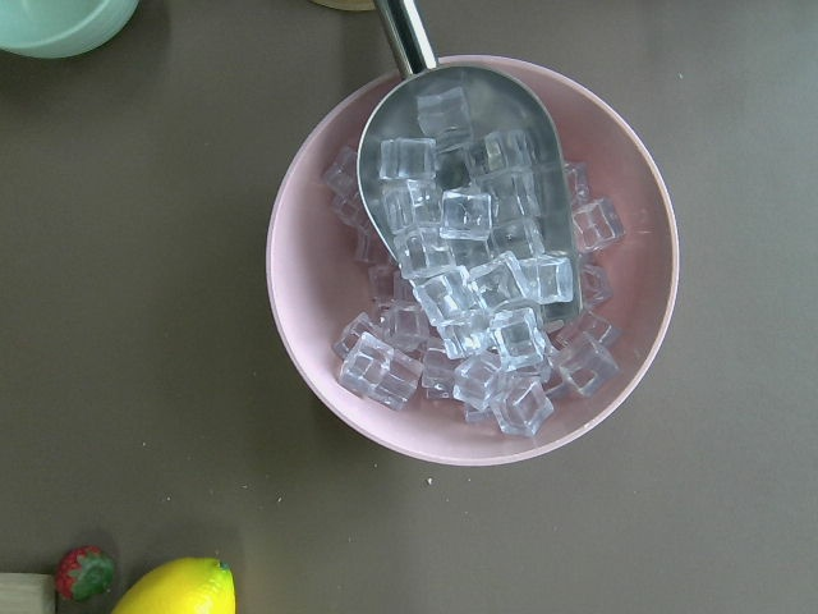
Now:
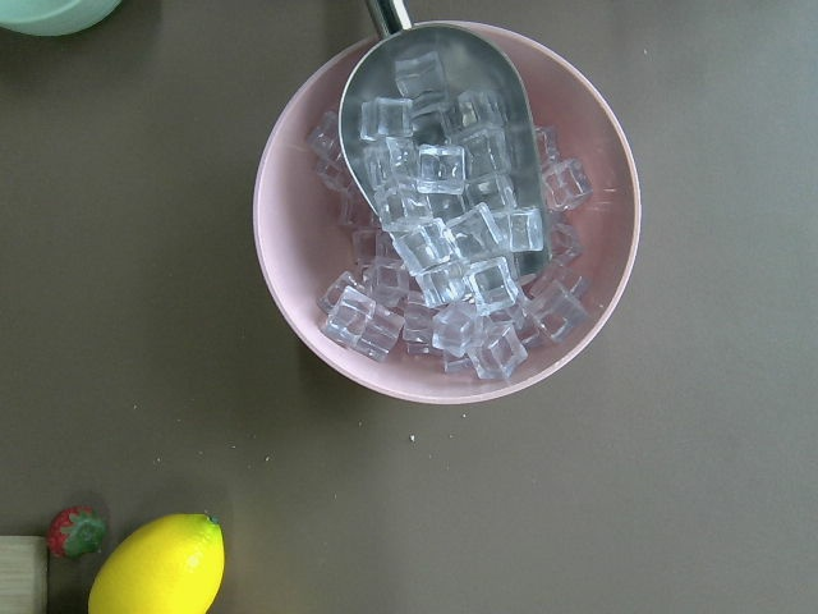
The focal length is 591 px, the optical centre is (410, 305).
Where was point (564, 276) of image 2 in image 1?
[594, 326]
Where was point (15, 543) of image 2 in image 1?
[23, 582]
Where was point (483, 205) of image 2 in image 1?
[510, 254]
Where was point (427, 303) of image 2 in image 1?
[448, 352]
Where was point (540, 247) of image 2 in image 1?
[569, 298]
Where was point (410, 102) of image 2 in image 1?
[433, 142]
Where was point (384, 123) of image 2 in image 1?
[404, 165]
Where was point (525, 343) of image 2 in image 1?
[550, 394]
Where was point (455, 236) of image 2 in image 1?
[480, 287]
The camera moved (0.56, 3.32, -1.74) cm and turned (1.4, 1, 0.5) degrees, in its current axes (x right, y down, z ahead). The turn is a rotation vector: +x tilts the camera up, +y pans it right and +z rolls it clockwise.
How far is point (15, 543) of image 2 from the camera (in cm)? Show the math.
In image 1: (23, 582)
Lens distortion: small
With the camera's turn undone = (23, 582) rotated by (-1.4, -1, -0.5) degrees = (6, 607)
Parallax in y = 607 − 543 = 64 px
Pixels from centre = 607 − 305 = 302 px
Depth = (focal length × move down − pixels from centre × move ahead) ÷ parallax = (591 × 3.32 − 302 × (-1.74)) ÷ 64 = (1962.12 − (-525.48)) ÷ 64 = 2487.6 ÷ 64 = 38.9 cm
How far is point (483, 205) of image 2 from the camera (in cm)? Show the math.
In image 1: (510, 254)
Lens distortion: small
With the camera's turn undone = (510, 254) rotated by (-1.4, -1, -0.5) degrees = (499, 268)
Parallax in y = 268 − 205 = 63 px
Pixels from centre = 268 − 305 = -37 px
Depth = (focal length × move down − pixels from centre × move ahead) ÷ parallax = (591 × 3.32 − (-37) × (-1.74)) ÷ 63 = (1962.12 − 64.38) ÷ 63 = 1897.74 ÷ 63 = 30.1 cm
